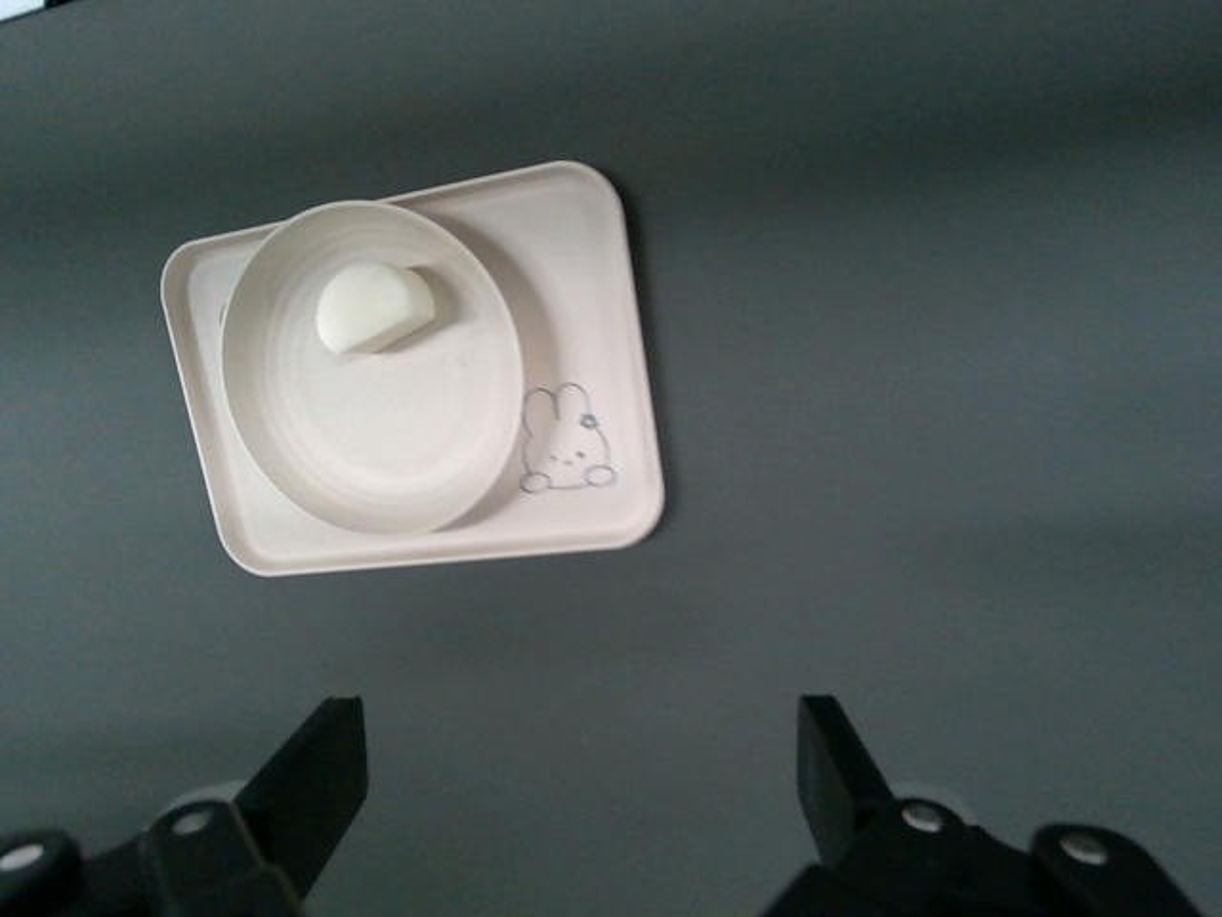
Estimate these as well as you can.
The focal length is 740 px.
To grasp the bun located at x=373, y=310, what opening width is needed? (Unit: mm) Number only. 61
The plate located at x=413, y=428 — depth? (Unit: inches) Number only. 17.6
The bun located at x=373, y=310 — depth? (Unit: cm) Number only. 38.6
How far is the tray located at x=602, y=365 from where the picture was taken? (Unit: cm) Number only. 42.2
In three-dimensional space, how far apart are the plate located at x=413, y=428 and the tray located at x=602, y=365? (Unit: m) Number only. 0.122
